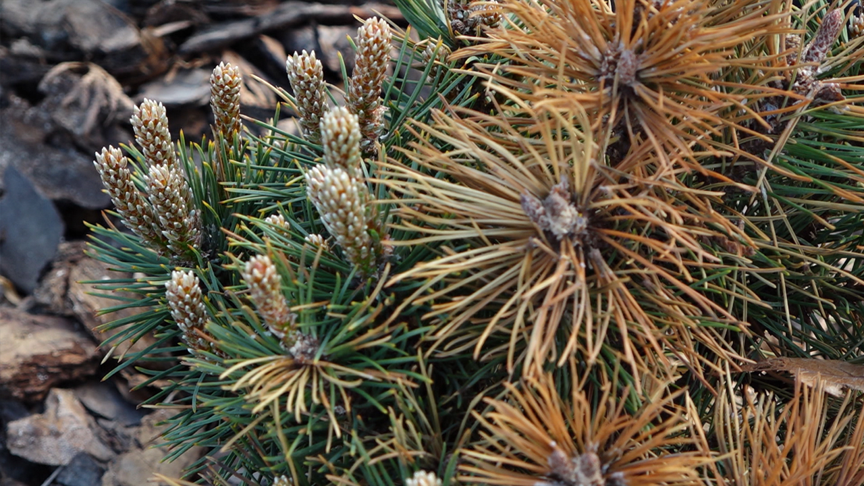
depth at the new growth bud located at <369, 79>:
27.3 centimetres
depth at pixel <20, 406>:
43.9 centimetres
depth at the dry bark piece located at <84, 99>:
51.3 centimetres
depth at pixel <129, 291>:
28.8 centimetres
